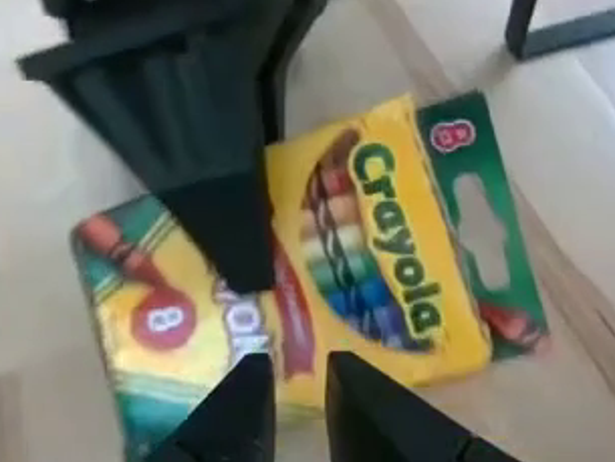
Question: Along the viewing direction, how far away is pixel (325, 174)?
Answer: 18.1 centimeters

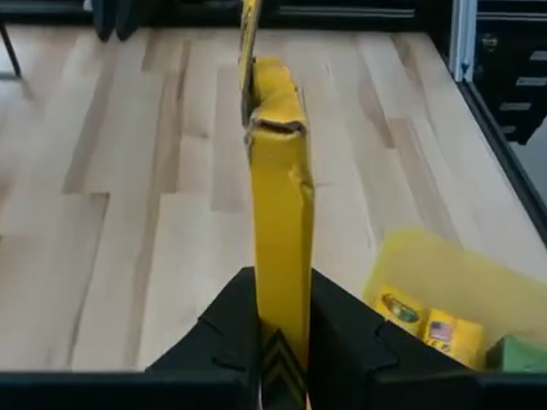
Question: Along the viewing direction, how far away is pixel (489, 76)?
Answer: 62.1 centimeters

